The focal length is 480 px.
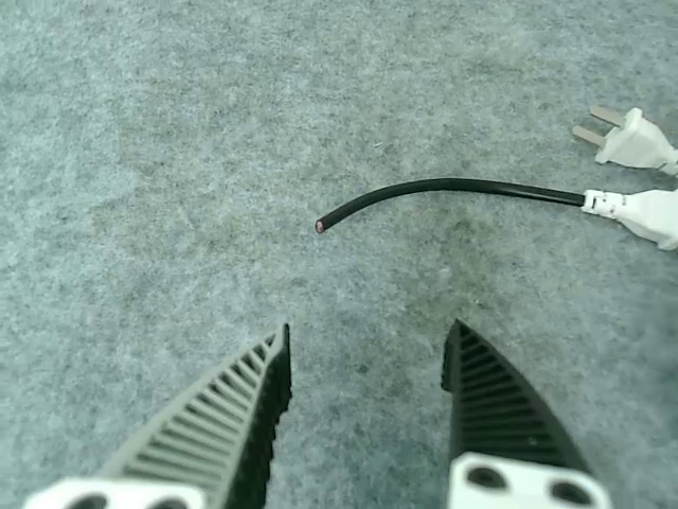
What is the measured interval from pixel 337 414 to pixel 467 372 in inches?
2.95

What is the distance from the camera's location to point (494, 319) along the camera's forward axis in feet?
0.604

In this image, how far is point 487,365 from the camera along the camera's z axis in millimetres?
108

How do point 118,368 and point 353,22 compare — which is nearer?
point 118,368

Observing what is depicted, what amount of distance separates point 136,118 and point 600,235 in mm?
210

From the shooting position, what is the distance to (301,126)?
221 millimetres

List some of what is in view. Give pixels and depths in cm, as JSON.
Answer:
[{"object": "loose white two-prong plug", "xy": [628, 136], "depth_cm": 19.9}]

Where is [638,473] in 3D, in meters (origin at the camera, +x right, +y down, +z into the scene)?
(0.102, 0.074, 0.162)

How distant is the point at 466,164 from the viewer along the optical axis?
0.699 feet

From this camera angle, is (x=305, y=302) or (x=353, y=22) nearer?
(x=305, y=302)

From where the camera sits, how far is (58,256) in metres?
0.192

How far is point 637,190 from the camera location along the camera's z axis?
0.209 m

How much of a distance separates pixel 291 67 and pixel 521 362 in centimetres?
17.0

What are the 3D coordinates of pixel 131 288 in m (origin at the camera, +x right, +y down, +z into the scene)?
(-0.080, 0.013, 0.187)

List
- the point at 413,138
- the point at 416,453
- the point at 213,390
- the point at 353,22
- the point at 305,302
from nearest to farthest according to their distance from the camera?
the point at 213,390
the point at 416,453
the point at 305,302
the point at 413,138
the point at 353,22

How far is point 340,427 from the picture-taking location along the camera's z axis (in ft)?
0.548

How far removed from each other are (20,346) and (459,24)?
0.247 meters

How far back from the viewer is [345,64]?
9.35 inches
